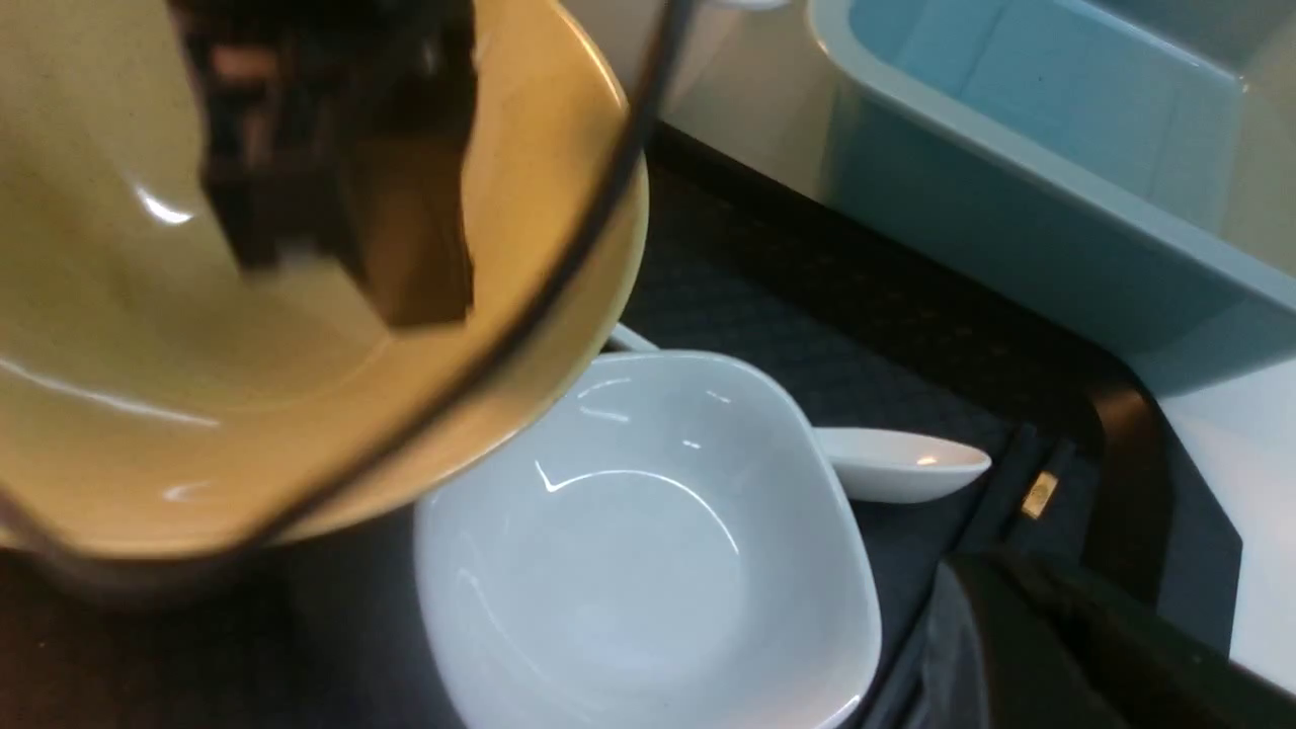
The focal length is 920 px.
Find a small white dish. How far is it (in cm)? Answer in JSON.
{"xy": [650, 595], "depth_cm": 28.8}
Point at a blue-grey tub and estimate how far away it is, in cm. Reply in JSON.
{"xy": [1064, 133], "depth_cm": 45.8}
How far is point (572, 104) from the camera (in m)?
0.282
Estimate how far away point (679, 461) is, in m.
0.304
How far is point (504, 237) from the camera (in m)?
0.288
